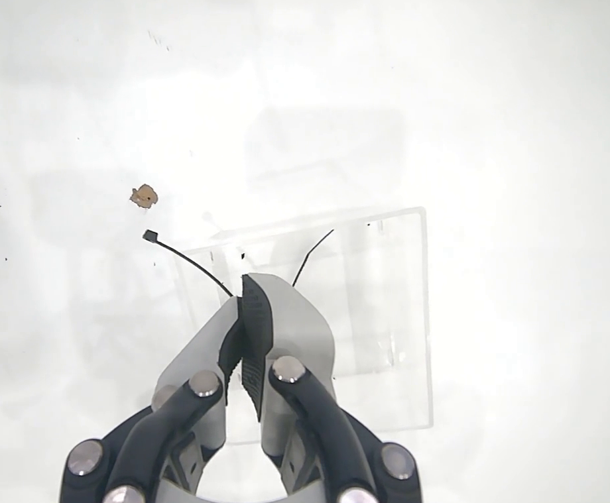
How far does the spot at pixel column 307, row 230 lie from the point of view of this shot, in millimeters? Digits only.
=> 161
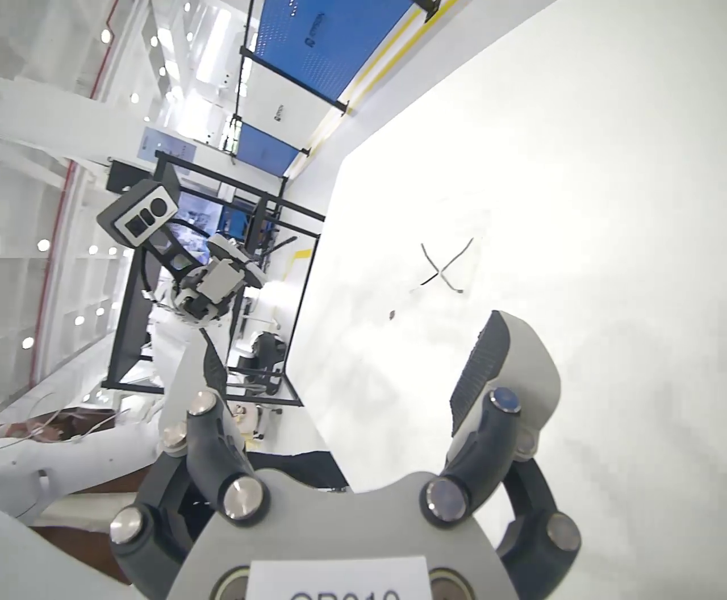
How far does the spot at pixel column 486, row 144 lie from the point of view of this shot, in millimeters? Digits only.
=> 296
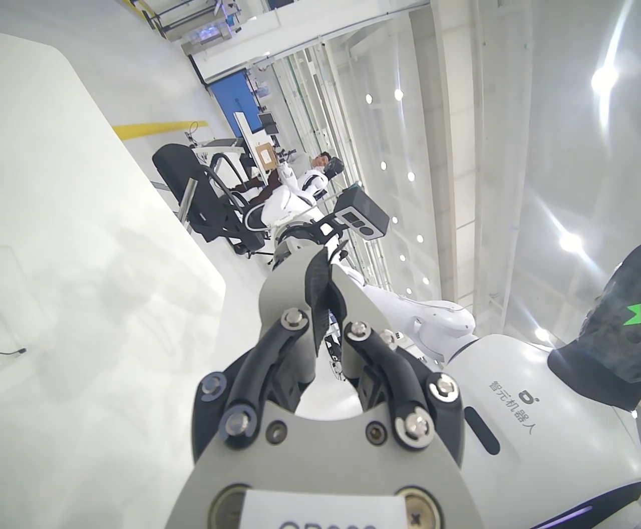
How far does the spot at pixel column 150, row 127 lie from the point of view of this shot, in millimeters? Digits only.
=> 2107
